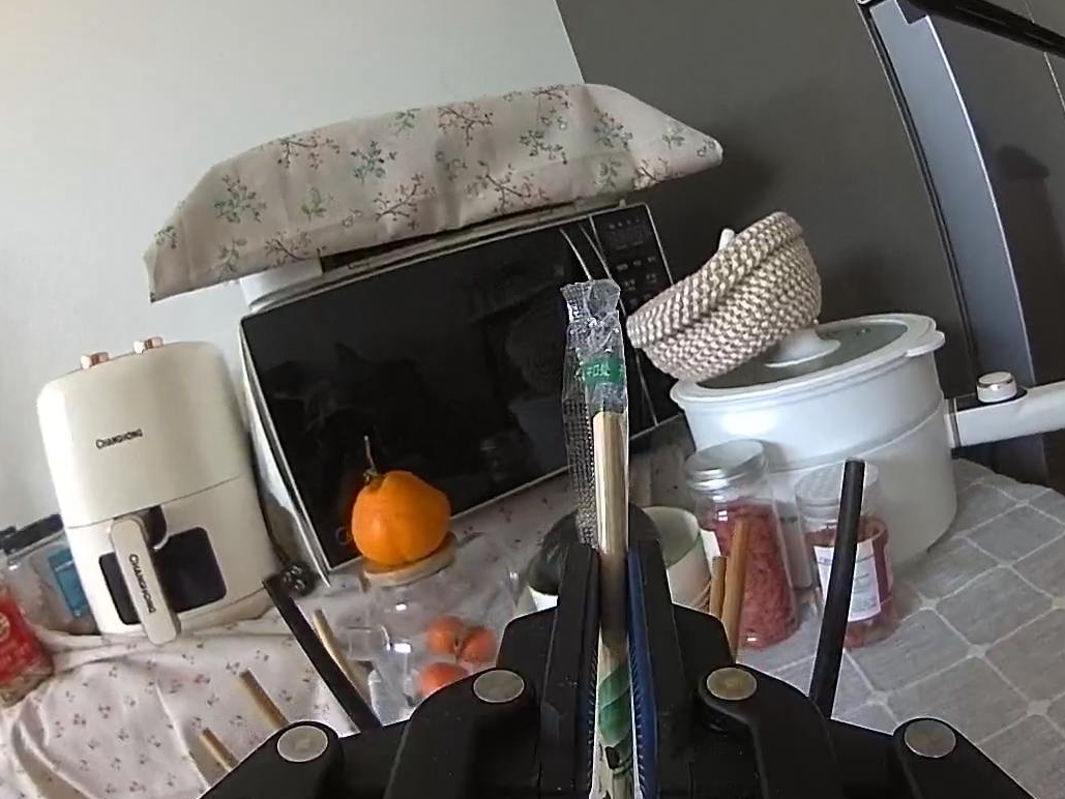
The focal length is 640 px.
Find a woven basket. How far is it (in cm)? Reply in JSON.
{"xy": [752, 293], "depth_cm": 46.5}
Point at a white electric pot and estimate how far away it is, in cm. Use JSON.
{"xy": [850, 386], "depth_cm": 42.0}
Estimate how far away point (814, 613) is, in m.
0.451
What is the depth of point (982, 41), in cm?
55.3
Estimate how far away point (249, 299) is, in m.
0.495
